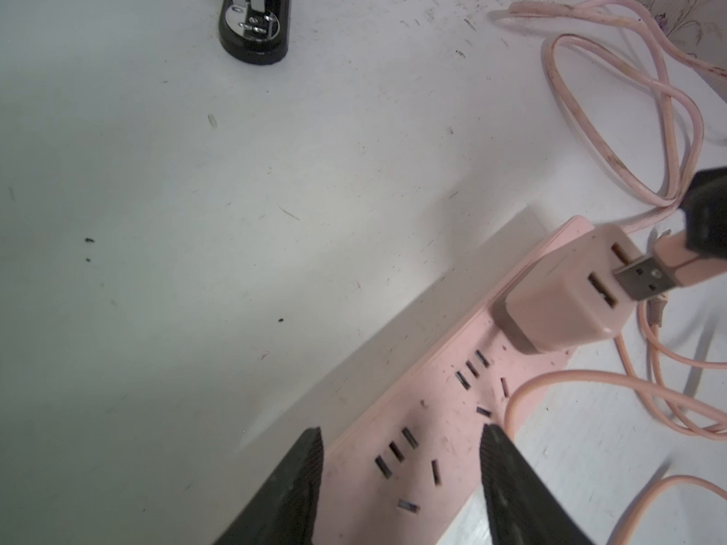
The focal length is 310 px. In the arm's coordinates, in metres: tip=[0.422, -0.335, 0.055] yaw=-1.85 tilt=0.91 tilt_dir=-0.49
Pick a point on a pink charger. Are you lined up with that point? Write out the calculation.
Pink charger: at (559, 301)
Going straight down, the gripper lands at: (393, 437)
Offset right in the image ~ 0.048 m
Offset up in the image ~ 0.040 m
Image right, in the arm's axes = (cos(yaw), sin(yaw)) = (cos(-1.85), sin(-1.85)) = (-0.276, -0.961)
Image up, in the arm's axes = (-sin(yaw), cos(yaw)) = (0.961, -0.276)
Move = offset right * image right + offset up * image up = 0.048 * (-0.276, -0.961) + 0.040 * (0.961, -0.276) = (0.025, -0.057) m
New position = tip + move = (0.422, -0.335) + (0.025, -0.057) = (0.447, -0.392) m
Length of the move = sqrt(0.025**2 + (-0.057)**2) = 0.062 m
Lined up (within 0.02 m)? 0.062 >= 0.02, so no
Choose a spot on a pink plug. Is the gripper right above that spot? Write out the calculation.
Pink plug: at (644, 281)
Going straight down, the gripper lands at: (393, 437)
Offset right in the image ~ 0.074 m
Offset up in the image ~ 0.044 m
Image right, in the arm's axes = (cos(yaw), sin(yaw)) = (cos(-1.85), sin(-1.85)) = (-0.276, -0.961)
Image up, in the arm's axes = (-sin(yaw), cos(yaw)) = (0.961, -0.276)
Move = offset right * image right + offset up * image up = 0.074 * (-0.276, -0.961) + 0.044 * (0.961, -0.276) = (0.022, -0.083) m
New position = tip + move = (0.422, -0.335) + (0.022, -0.083) = (0.444, -0.418) m
Length of the move = sqrt(0.022**2 + (-0.083)**2) = 0.086 m
Lined up (within 0.02 m)? 0.086 >= 0.02, so no
